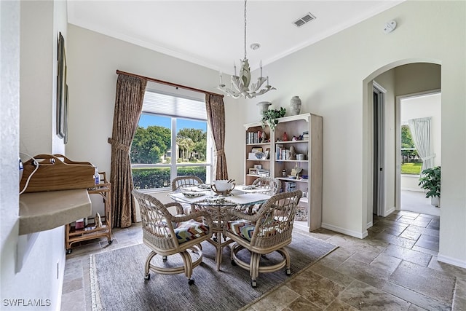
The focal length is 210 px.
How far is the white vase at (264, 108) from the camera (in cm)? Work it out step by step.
Opposite edges: (263, 101), (263, 116)
Physical span ≈ 30.6 cm
Apparent span = 116 - 101 = 15 px
Depth = focal length * physical span / apparent span = 210 * 30.6 / 15 = 428.4 cm
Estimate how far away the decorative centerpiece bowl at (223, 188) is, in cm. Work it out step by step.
Opposite edges: (210, 186), (235, 186)
Physical span ≈ 30.1 cm
Apparent span = 235 - 210 = 25 px
Depth = focal length * physical span / apparent span = 210 * 30.1 / 25 = 252.8 cm
